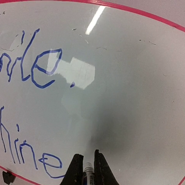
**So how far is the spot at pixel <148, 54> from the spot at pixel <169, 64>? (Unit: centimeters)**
3.0 centimeters.

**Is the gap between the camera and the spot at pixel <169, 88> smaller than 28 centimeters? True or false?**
True.

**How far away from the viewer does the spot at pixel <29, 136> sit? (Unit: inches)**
6.9 inches.

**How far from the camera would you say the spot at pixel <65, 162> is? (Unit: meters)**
0.178 meters.

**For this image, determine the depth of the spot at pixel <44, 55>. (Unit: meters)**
0.149 meters.

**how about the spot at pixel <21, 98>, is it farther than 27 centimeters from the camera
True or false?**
False.

